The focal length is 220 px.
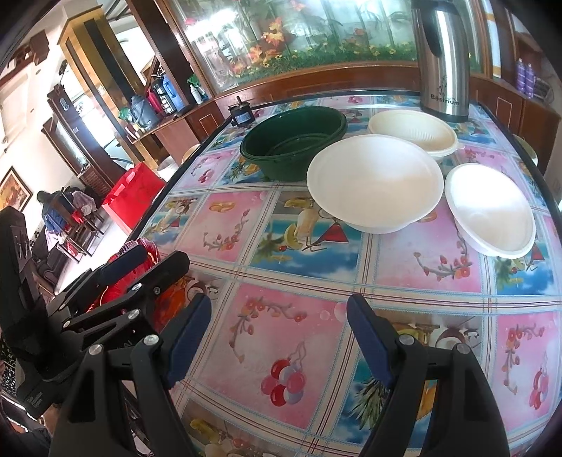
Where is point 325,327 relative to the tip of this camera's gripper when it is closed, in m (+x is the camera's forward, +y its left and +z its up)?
(0.056, -0.042, -0.046)

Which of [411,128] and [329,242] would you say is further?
[411,128]

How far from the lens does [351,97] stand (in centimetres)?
46.1

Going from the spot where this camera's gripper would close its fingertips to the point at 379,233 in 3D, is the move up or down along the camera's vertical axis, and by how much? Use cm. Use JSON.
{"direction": "up", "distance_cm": 4.1}

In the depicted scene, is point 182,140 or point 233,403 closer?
point 233,403

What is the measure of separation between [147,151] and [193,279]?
2099mm

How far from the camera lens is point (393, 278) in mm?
188

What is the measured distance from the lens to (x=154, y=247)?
27.1 centimetres

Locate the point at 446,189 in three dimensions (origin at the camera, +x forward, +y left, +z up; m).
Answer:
(0.170, -0.174, 0.050)

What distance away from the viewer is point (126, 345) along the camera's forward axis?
0.08 metres

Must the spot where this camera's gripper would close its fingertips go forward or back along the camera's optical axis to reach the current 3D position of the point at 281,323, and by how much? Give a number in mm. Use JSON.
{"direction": "forward", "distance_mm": 72}

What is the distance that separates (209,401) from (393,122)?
46.3cm

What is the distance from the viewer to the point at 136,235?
0.40m

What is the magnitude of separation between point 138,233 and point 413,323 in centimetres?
50.4

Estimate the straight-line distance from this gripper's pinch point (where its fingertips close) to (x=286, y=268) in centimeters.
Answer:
11.0

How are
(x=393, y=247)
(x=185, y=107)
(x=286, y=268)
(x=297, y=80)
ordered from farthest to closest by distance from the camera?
(x=185, y=107), (x=297, y=80), (x=286, y=268), (x=393, y=247)

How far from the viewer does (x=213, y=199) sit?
1.206 feet

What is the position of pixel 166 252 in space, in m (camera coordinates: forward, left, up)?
(0.329, 0.189, -0.024)

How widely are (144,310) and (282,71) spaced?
1.38 meters

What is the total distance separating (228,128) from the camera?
1.939ft

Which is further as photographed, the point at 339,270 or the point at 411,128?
the point at 411,128

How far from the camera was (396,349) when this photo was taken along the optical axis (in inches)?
2.60

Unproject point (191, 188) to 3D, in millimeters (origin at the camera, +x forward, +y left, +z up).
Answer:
(427, 186, 104)

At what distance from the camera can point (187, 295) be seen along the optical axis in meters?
0.26

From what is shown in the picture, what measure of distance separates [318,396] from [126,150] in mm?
2605

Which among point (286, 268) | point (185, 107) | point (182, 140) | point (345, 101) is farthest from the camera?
point (182, 140)

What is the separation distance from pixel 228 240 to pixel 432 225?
263mm
